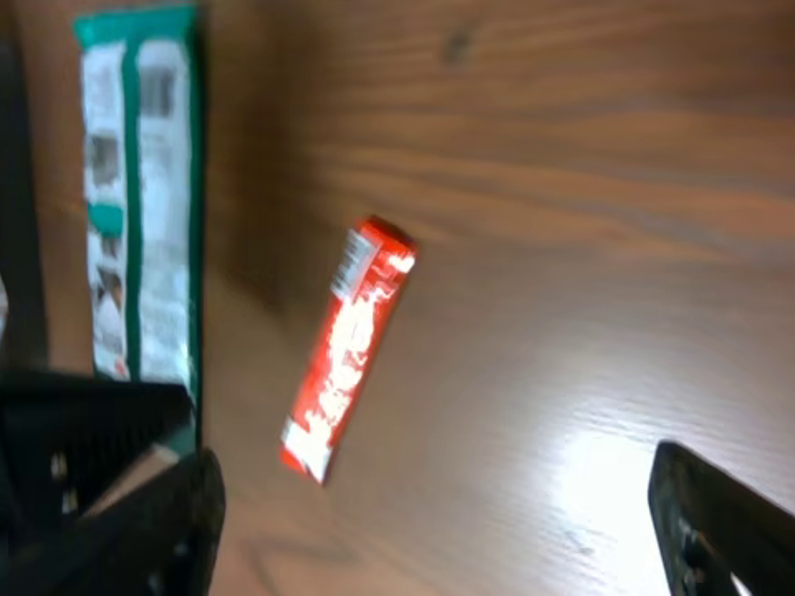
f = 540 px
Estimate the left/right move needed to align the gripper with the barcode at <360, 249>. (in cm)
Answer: 3.4 centimetres left
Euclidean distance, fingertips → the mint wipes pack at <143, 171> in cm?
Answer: 33.9 centimetres
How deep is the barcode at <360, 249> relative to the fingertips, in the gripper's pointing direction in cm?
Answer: 18.1 centimetres
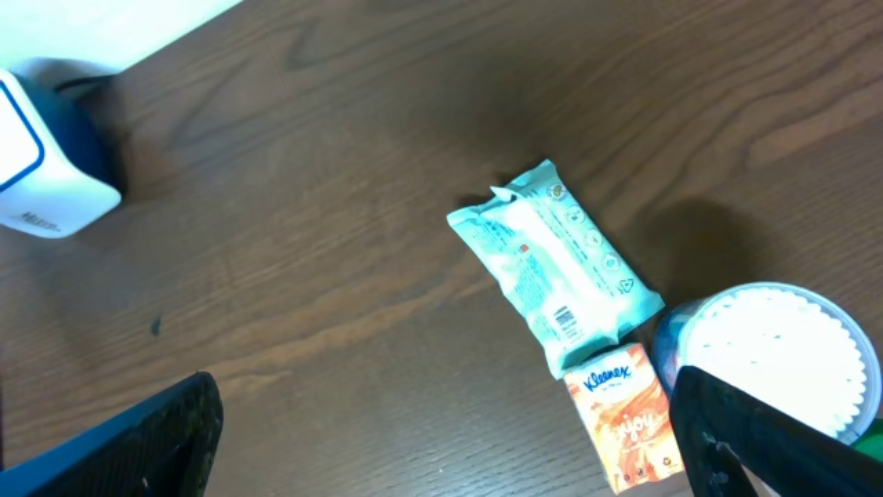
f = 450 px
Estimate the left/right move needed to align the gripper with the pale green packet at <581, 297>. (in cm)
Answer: 9.3 centimetres right
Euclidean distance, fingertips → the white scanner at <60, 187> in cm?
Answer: 43.7 centimetres
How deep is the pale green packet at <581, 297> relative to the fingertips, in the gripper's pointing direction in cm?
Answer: 18.0 centimetres
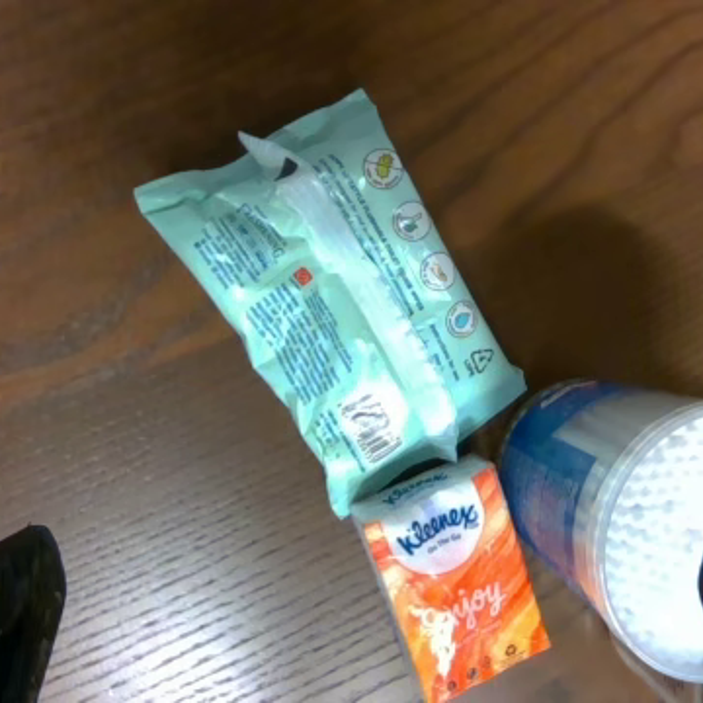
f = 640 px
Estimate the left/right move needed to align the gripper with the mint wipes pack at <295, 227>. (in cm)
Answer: 2.4 centimetres left
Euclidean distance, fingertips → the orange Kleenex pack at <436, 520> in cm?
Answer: 12.4 centimetres
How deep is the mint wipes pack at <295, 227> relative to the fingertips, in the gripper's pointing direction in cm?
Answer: 12.6 centimetres
